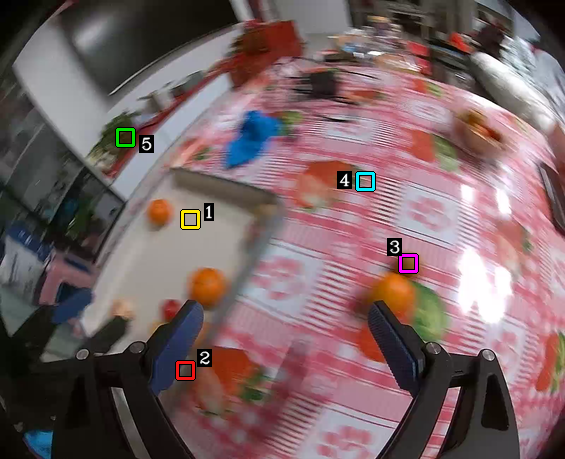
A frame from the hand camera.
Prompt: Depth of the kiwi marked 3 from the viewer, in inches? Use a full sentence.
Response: Along the camera's viewing axis, the kiwi marked 3 is 6.2 in out.

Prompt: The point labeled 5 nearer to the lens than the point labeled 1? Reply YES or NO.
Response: NO

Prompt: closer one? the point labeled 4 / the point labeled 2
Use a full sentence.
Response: In this photo, of the point labeled 4 and the point labeled 2, the one closer to the camera is the point labeled 2.

